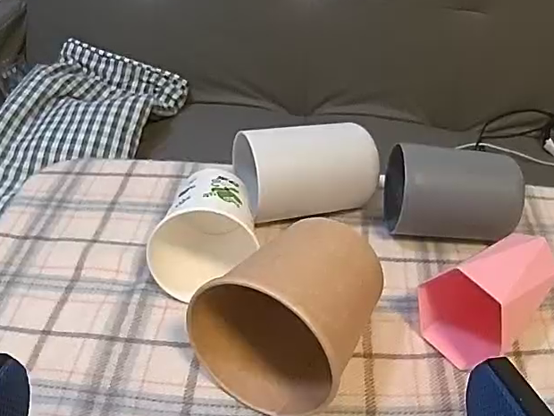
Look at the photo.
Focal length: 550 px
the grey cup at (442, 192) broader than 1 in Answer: Yep.
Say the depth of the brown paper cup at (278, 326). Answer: 13 in.
